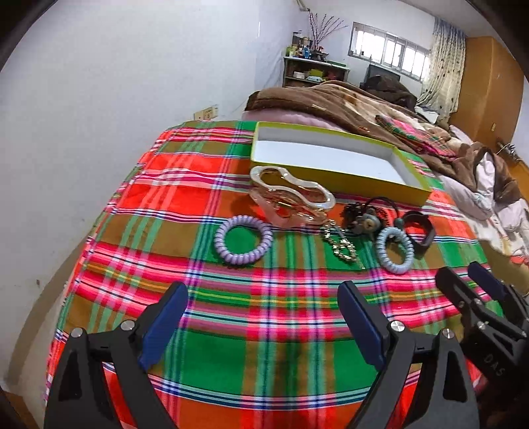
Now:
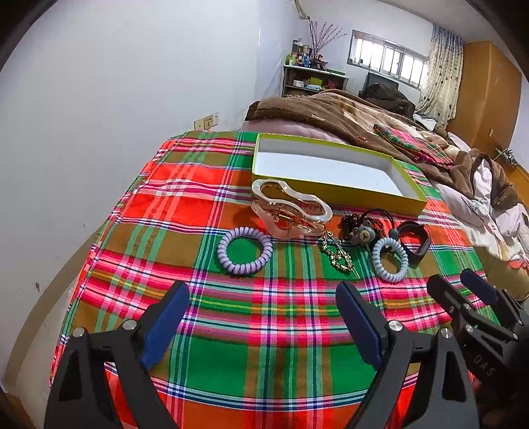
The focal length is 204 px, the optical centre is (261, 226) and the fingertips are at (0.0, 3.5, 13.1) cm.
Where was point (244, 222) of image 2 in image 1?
[242, 211]
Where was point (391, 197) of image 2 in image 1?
[395, 186]
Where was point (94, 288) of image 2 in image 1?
[89, 282]
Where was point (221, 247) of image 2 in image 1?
[219, 236]
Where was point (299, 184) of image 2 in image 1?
[299, 171]
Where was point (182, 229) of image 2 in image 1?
[178, 219]
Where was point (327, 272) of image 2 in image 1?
[330, 262]
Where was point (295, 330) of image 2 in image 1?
[296, 324]
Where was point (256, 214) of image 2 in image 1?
[255, 202]
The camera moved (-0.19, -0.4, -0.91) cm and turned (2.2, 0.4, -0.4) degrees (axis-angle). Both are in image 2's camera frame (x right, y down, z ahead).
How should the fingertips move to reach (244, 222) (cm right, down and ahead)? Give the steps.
Same point in image 1: (242, 211)
Lens distortion: small
Without the rotation = (242, 211) rotated by (-2.2, -0.4, 0.4) degrees = (241, 219)
Disparity in x = 241 - 244 = -3 px, too small to triangulate
Estimated depth ≈ 22.7 cm
Right of the camera = (x - centre x) × depth / focal length = (244 - 261) × 22.7 / 204 = -1.9 cm
Down from the camera = (y - centre y) × depth / focal length = (222 - 226) × 22.7 / 204 = -0.4 cm
Offset = (right, down, depth) - fingertips = (-1.9, -0.4, 22.7) - (0.0, 3.5, 13.1) = (-1.9, -3.9, 9.6) cm
Would the fingertips close on that exact spot? no
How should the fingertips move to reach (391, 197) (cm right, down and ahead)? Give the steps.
Same point in image 1: (395, 186)
Lens distortion: too large to triangulate
Estimated depth ≈ 24.0 cm
Right of the camera ≈ 18.2 cm
Down from the camera ≈ -4.1 cm
Offset = (right, down, depth) - fingertips = (18.2, -4.1, 24.0) - (0.0, 3.5, 13.1) = (18.2, -7.6, 10.9) cm
Would the fingertips close on that exact spot? no
